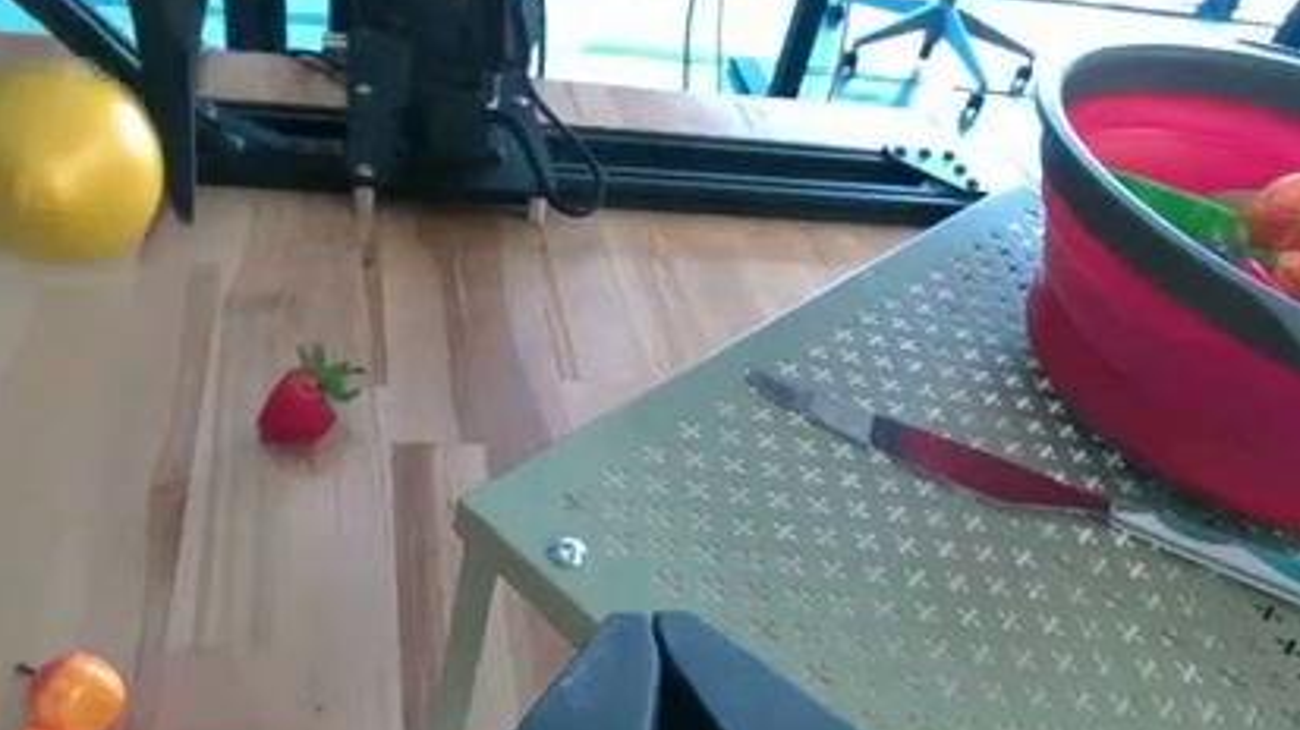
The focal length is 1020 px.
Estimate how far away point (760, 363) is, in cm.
31.7
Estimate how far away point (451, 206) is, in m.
0.640
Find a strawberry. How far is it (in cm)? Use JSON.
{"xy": [300, 404], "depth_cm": 46.4}
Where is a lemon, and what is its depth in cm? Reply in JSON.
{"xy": [51, 165], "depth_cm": 20.2}
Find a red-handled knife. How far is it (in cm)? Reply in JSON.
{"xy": [974, 464], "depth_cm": 29.6}
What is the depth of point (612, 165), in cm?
68.4
